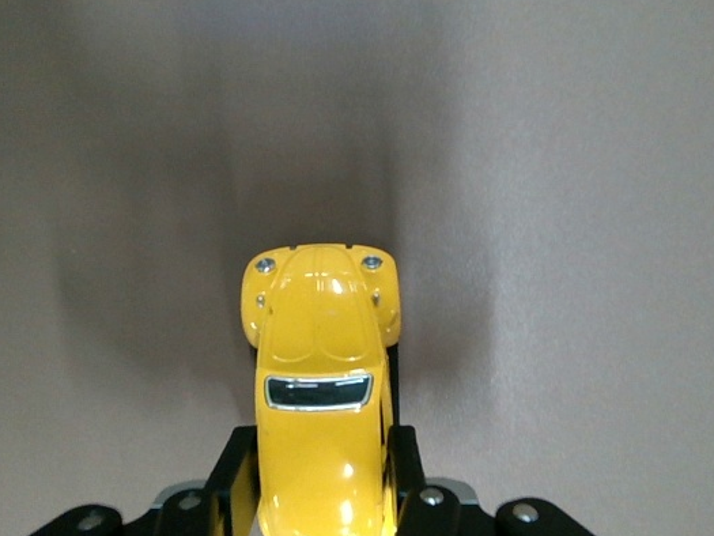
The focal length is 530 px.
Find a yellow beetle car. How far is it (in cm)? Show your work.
Position in the image: (320, 407)
Edge pixels: (255, 411), (393, 404)
Size in pixels = √((393 - 255)² + (411 - 404)²) = 138 px
Real size ≈ 3.8 cm
Depth = focal length · real size / size in pixels = 530 · 3.8 / 138 = 14.6 cm
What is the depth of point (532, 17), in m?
0.152
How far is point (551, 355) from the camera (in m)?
0.167
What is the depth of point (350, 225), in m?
0.164
